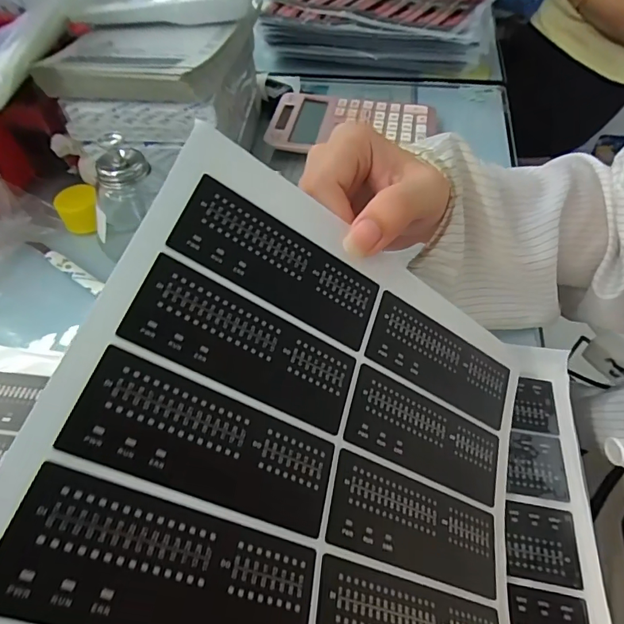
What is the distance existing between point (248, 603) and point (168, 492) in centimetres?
4.2

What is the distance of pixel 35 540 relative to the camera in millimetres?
114

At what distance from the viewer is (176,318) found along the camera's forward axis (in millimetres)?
160

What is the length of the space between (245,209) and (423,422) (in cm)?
12.7

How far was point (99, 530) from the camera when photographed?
0.402ft

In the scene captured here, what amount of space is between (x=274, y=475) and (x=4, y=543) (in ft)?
0.27

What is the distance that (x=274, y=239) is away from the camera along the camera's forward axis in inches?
7.40

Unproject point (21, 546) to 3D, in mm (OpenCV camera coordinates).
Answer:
(-74, 59, 111)

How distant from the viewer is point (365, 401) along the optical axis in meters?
0.19

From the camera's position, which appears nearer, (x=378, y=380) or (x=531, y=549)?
(x=378, y=380)

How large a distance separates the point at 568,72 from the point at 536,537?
939 mm

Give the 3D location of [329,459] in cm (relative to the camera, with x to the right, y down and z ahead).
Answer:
(0.7, 5.8, 17.5)

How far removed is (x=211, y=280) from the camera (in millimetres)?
170

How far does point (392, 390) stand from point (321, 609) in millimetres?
91

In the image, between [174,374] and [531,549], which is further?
[531,549]

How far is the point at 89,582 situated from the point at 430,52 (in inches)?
23.15

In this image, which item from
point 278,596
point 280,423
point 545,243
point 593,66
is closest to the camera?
point 278,596

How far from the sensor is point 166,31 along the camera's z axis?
0.39 metres

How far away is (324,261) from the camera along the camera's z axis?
0.20m

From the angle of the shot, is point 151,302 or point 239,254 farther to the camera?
point 239,254

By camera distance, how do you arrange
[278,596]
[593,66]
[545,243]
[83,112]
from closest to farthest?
[278,596] → [545,243] → [83,112] → [593,66]

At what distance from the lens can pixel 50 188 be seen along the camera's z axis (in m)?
0.46

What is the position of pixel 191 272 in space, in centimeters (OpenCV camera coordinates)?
(-4.6, -1.5, 16.7)
